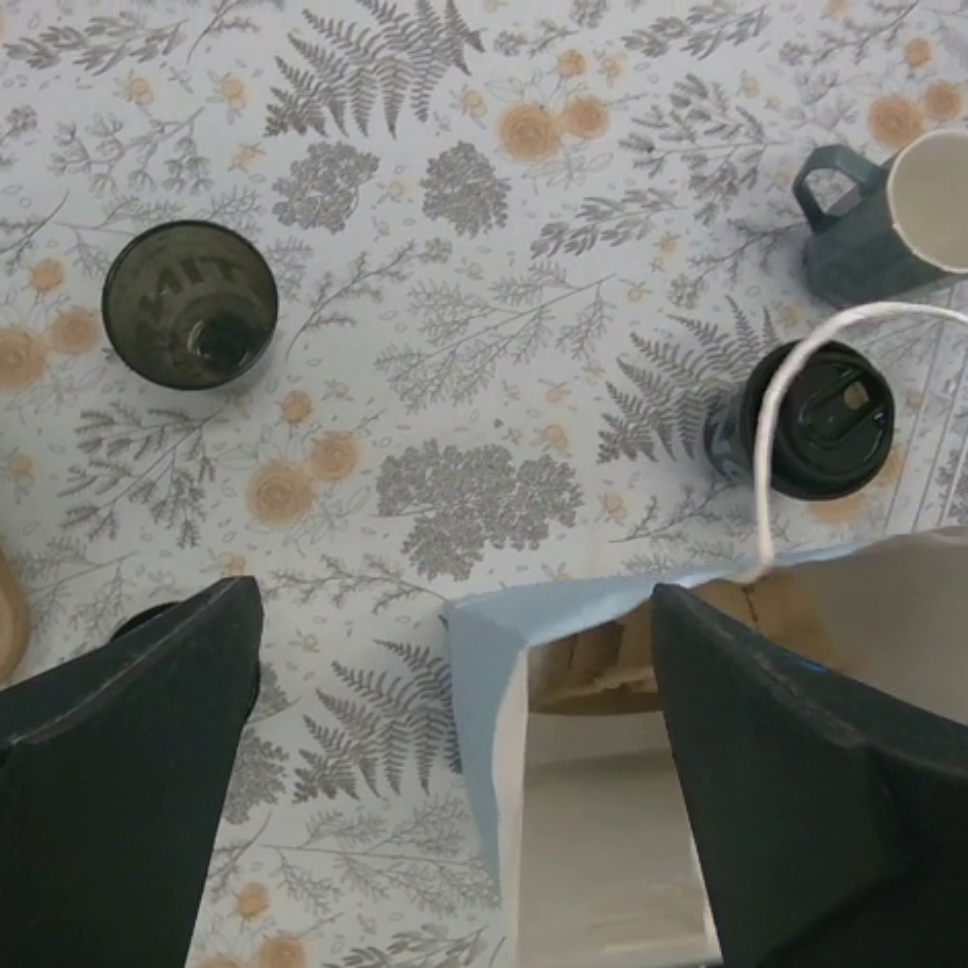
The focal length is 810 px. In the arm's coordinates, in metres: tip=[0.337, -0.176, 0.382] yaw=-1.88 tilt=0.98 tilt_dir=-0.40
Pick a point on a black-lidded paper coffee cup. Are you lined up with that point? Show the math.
Black-lidded paper coffee cup: at (837, 410)
Spot straight below the gripper: (378, 582)
Gap right in the image ~ 0.242 m
Gap up in the image ~ 0.096 m
Image right, in the arm's axes = (cos(yaw), sin(yaw)) = (cos(-1.88), sin(-1.88)) = (-0.304, -0.953)
Image up, in the arm's axes = (-sin(yaw), cos(yaw)) = (0.953, -0.304)
Move = gap right * image right + gap up * image up = 0.242 * (-0.304, -0.953) + 0.096 * (0.953, -0.304) = (0.018, -0.260) m
New position = tip + move = (0.337, -0.176) + (0.018, -0.260) = (0.355, -0.436) m
Distance to move = sqrt(0.018**2 + (-0.260)**2) = 0.261 m
Lined up (within 0.02 m)? 0.261 >= 0.02, so no
